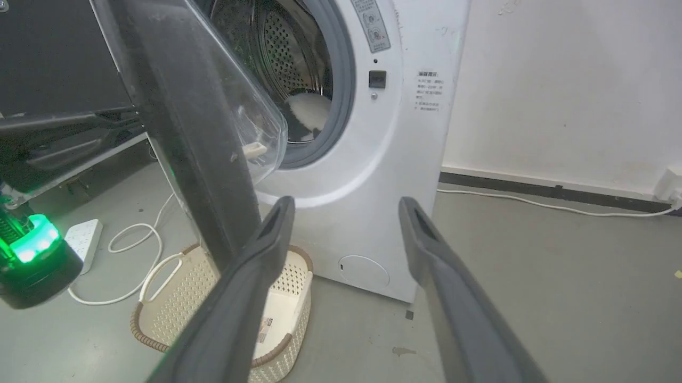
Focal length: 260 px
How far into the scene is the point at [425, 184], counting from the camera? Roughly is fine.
Depth: 381 millimeters.
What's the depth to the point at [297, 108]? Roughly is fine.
650 millimeters or so.
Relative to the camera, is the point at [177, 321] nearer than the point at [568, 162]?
Yes
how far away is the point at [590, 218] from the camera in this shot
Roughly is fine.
Looks like 765 millimeters.
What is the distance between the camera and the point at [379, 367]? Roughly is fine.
494 millimeters or so.
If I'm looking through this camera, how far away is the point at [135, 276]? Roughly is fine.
I'd say 701 millimeters.
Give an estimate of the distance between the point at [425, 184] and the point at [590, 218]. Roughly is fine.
Roughly 760 millimeters in a straight line.
